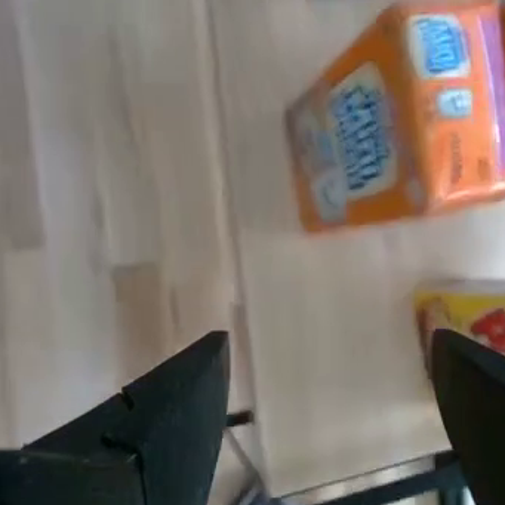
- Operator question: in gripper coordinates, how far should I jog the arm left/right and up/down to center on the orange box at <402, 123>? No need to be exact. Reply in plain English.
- To center the orange box at <402, 123> on the tool axis, the gripper moves 3 cm right and 4 cm up.
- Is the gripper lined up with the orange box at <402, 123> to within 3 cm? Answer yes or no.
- No.
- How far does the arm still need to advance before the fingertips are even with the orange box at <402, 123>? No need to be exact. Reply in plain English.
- Only counting the approach direction, the orange box at <402, 123> is forward of the fingertip plane by 8 cm.
